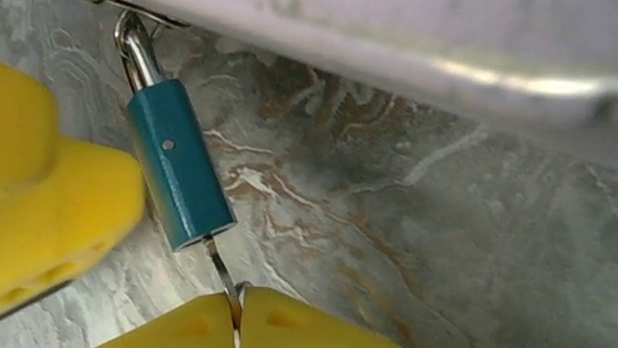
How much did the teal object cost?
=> Can't tell from a photo.
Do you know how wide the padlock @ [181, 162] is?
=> ~1.0 centimeters.
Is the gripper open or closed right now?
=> The gripper looks closed, with its fingertips pinched together on a thin piece of metal.
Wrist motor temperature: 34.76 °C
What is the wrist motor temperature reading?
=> 34.76 °C
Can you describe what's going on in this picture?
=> Yellow gripper fingers are pinching a thin metal piece that sticks out of the end of a teal, padlock-like object with a metal loop. It lies over a grey and brown marbled surface. Part of a pale, shiny object crosses the top right, and another yellow piece is at the left.
